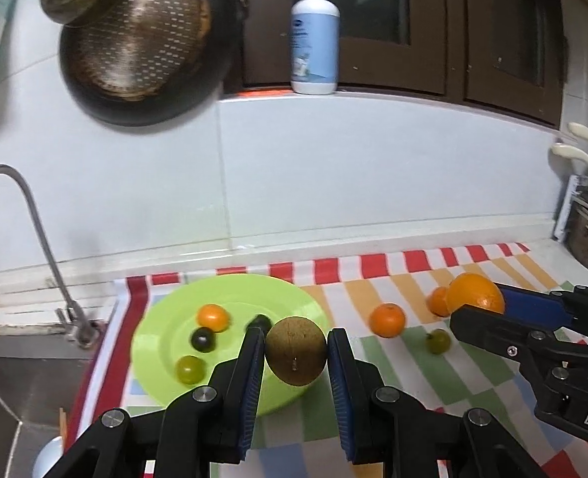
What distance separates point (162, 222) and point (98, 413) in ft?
0.835

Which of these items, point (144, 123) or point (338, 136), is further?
point (338, 136)

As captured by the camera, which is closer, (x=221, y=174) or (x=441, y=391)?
(x=441, y=391)

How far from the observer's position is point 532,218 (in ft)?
1.714

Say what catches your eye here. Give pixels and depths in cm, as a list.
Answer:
- brown round fruit (298,351): 10.6 cm
- pump bottle (315,39): 32.2 cm
- small orange fruit (212,317): 32.4 cm
- green plate (159,345): 30.4 cm

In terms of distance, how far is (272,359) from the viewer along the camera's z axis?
0.356 ft

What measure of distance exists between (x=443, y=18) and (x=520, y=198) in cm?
37.4

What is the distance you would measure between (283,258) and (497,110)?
1.636ft

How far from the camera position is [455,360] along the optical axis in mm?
288

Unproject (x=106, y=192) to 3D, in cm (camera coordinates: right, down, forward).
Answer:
(-24.7, -6.4, 35.0)

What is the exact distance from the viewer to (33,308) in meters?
0.359

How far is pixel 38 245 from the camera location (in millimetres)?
353

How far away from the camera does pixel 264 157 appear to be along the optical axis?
37.7 cm

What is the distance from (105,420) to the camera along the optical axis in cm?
5.8

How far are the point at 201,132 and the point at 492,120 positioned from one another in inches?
17.62

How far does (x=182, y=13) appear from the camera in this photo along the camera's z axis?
0.778ft

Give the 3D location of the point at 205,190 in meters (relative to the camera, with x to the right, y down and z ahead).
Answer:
(-0.113, -0.063, 0.381)

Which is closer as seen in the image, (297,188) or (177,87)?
(177,87)
